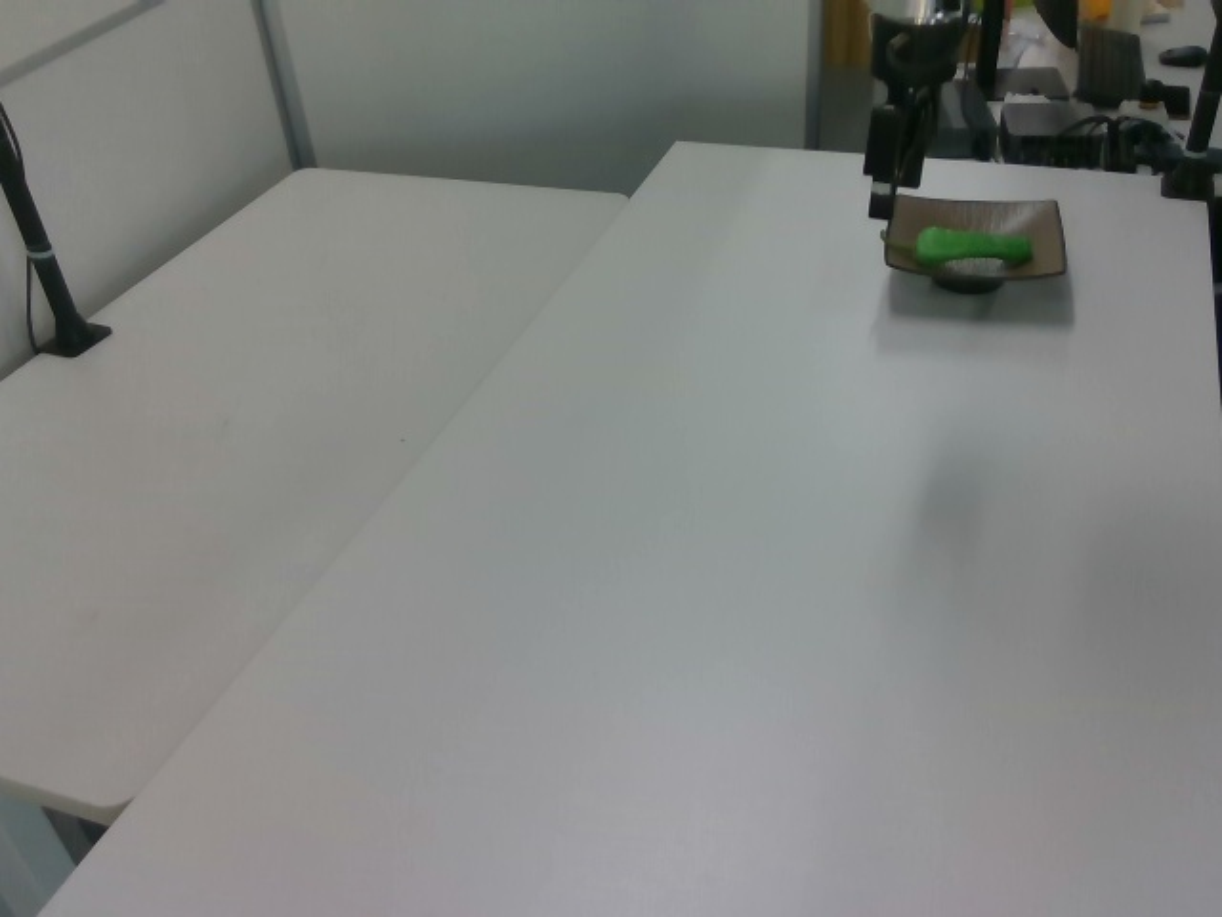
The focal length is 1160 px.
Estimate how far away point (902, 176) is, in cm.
112.6
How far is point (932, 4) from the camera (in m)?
0.959
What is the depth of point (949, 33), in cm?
98.2
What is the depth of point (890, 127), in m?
0.995
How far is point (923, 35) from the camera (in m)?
0.978
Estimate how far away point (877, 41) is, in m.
1.010
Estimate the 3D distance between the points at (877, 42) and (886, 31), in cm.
1.8
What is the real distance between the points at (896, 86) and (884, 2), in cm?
7.0
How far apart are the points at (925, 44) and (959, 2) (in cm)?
4.1
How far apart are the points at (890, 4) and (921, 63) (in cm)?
5.6
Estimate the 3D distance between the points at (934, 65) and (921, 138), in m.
0.115
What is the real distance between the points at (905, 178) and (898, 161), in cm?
10.4
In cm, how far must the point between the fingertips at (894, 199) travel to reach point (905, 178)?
4.4
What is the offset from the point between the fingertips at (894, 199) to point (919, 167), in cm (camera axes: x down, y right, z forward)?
-3.5, 2.8, 1.8
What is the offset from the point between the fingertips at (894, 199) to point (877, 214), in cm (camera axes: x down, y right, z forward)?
2.2, -2.4, -3.6
